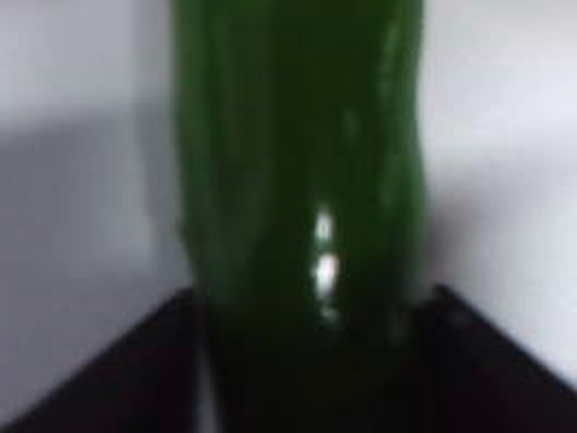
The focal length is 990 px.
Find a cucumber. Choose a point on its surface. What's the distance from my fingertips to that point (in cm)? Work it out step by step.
Where the fingertips would meet: at (313, 322), depth ≈ 13.3 cm
Cucumber: at (304, 143), depth ≈ 11.5 cm
Forward = object depth − fingertip depth = 11.5 − 13.3 = -1.8 cm
Right of the fingertips ≈ -0.1 cm
Down from the fingertips ≈ -2.4 cm
Total distance = √(forward² + right² + down²) = √((-1.8)² + (-0.1)² + (-2.4)²) = 3.0 cm
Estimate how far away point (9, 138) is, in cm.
14.3
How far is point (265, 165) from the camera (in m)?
0.12
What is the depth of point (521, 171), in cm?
14.4
